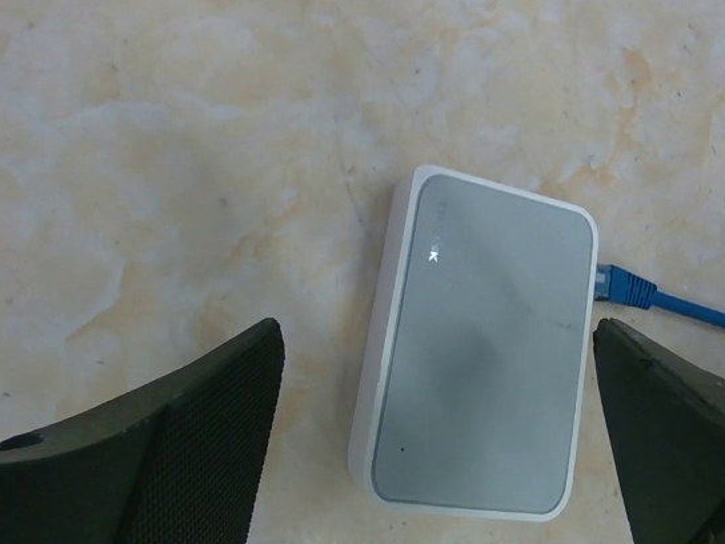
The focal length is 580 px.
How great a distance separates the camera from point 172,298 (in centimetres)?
17.9

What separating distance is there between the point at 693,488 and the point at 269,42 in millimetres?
175

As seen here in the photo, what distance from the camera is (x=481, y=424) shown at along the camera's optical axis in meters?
0.173

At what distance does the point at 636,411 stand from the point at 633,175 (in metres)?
0.140

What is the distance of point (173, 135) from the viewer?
0.184 m

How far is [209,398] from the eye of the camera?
105 mm

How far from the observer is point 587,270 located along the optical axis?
0.187 m

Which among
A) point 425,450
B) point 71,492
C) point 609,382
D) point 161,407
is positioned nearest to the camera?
point 71,492

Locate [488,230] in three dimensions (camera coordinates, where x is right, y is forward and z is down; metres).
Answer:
(0.040, 0.181, -0.013)

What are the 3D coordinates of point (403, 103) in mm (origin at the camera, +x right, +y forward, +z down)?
(15, 202, -60)

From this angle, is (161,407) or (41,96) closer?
(161,407)

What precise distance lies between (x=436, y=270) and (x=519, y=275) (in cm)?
2.8

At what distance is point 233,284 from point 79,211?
0.047 m

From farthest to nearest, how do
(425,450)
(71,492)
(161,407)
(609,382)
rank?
(425,450)
(609,382)
(161,407)
(71,492)

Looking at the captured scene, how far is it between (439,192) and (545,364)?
0.065 m

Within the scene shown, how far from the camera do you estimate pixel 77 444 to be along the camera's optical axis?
7.7cm

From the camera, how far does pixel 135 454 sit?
0.265 feet

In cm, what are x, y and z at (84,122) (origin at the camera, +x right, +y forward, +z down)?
(-8.0, 17.9, -4.4)

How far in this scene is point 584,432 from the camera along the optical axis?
0.205 metres

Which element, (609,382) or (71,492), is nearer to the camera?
(71,492)

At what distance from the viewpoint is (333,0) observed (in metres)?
0.200

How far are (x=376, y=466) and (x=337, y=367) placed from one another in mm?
35
